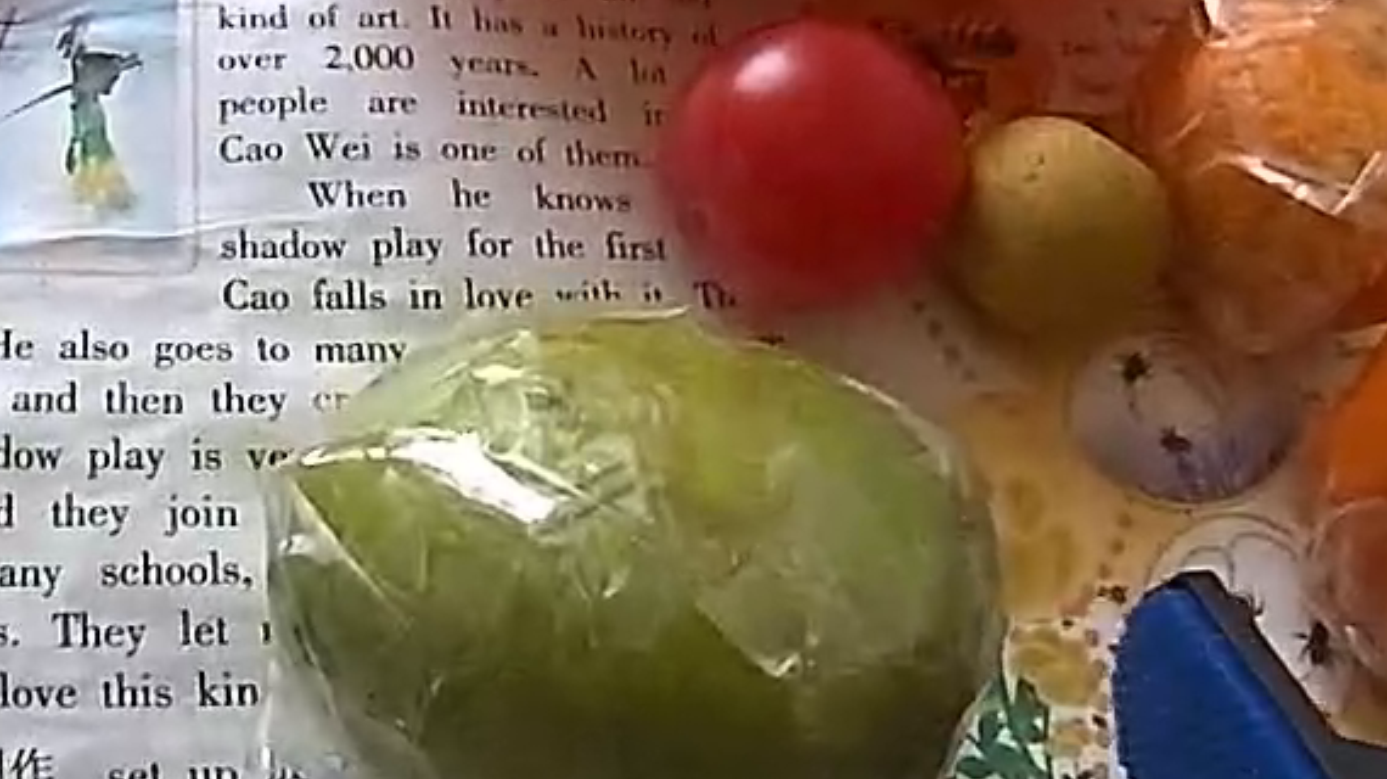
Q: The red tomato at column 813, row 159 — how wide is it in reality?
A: It measures about 1.1 inches.
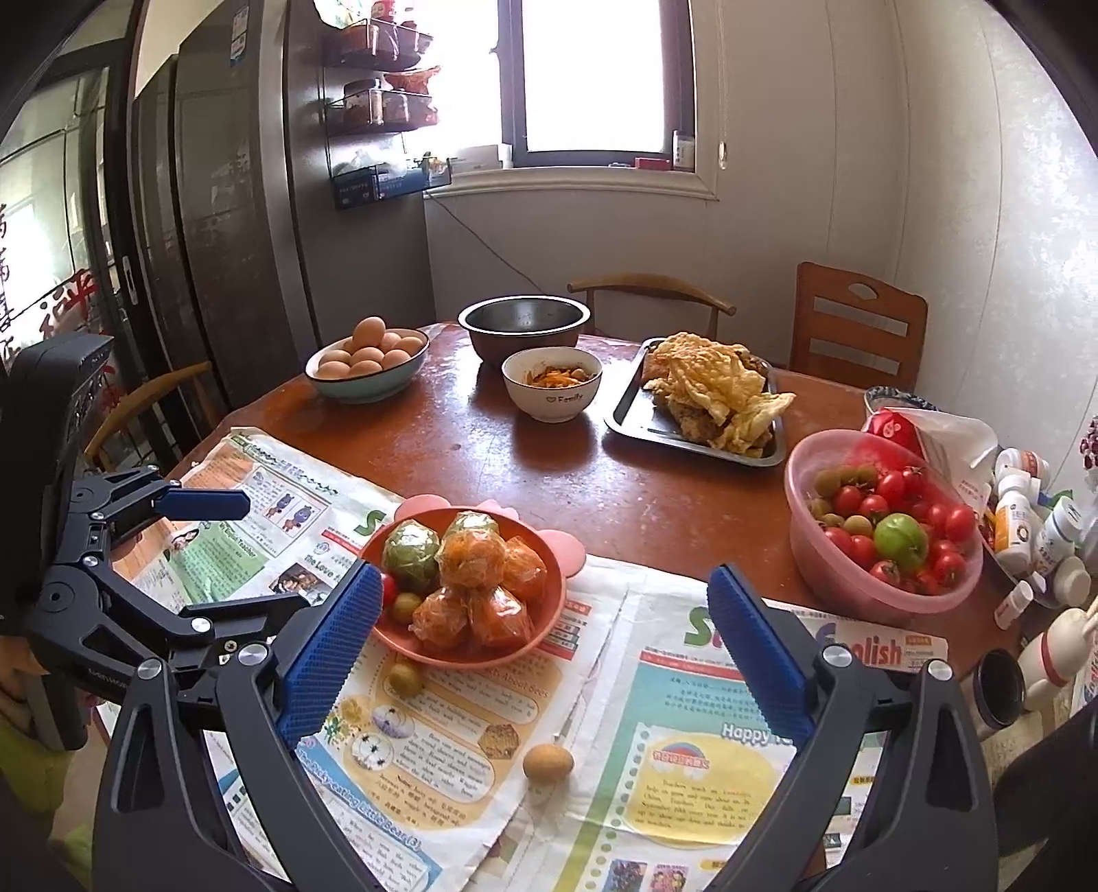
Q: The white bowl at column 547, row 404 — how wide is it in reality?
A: It measures about 3.9 inches.
